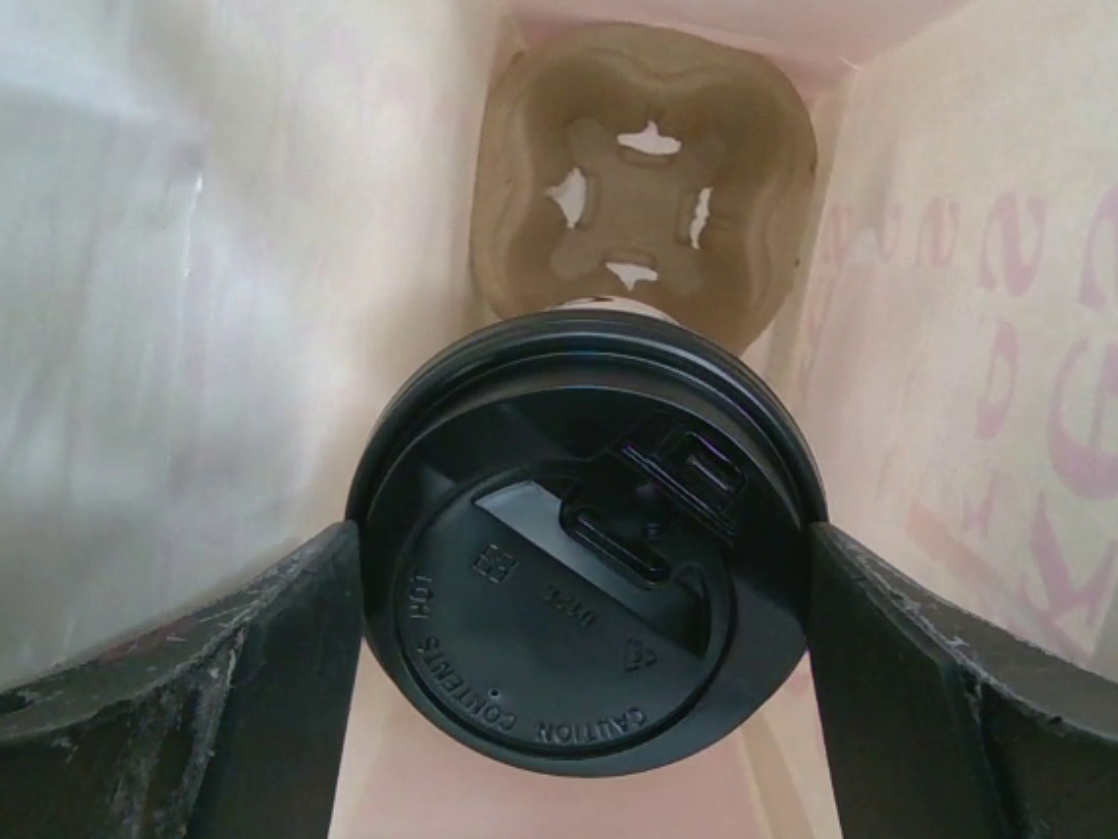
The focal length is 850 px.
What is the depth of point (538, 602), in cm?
13.6
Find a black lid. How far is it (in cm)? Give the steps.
Location: (585, 504)
Opposite edges: (549, 772), (614, 312)
Span in pixels = sqrt((614 - 549)^2 + (772 - 312)^2) = 465 px
True span ≈ 7.8 cm
Distance from the camera = focal length * true span / span in pixels = 850 * 7.8 / 465 = 14.3 cm
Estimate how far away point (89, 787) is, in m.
0.063
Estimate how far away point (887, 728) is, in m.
0.103
